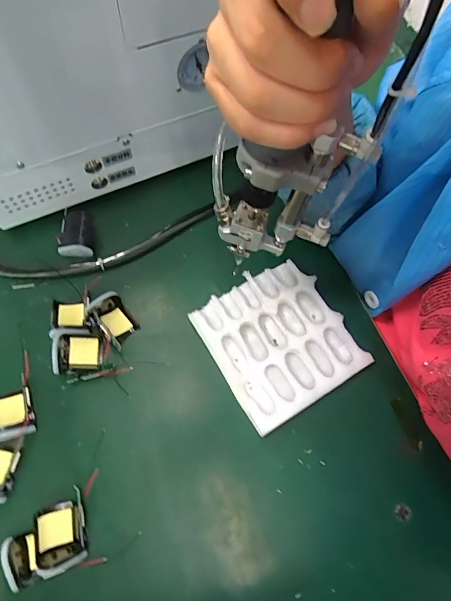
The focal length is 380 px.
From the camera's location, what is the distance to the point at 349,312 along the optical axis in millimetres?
405

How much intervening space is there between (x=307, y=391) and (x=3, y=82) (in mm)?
347

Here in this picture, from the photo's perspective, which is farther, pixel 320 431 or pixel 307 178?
pixel 320 431

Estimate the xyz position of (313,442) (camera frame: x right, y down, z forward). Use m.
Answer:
(0.080, 0.131, 0.352)

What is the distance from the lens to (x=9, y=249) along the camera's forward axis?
0.403 m

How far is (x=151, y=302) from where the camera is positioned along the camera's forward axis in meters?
0.395

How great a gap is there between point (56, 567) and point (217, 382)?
0.186 m

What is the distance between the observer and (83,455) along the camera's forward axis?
331 millimetres

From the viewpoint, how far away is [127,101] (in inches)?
13.25

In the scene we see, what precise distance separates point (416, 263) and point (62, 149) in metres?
0.317

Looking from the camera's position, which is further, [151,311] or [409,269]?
[151,311]

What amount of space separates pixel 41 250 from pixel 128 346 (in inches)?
5.75

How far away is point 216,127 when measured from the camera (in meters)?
0.408

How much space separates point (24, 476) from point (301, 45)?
36.4 centimetres

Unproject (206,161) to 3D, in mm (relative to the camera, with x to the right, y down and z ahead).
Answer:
(-22, -162, 445)

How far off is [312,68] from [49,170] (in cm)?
29.0

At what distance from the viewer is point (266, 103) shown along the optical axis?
169 millimetres

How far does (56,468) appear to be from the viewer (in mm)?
327

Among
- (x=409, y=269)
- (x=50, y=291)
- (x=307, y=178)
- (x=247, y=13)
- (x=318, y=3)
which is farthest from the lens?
(x=50, y=291)

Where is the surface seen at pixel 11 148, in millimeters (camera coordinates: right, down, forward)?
(-180, -128, 324)

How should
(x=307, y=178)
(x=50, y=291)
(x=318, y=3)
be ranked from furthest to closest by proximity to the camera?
(x=50, y=291)
(x=307, y=178)
(x=318, y=3)

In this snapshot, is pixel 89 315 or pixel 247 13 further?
pixel 89 315

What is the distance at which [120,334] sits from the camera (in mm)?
376
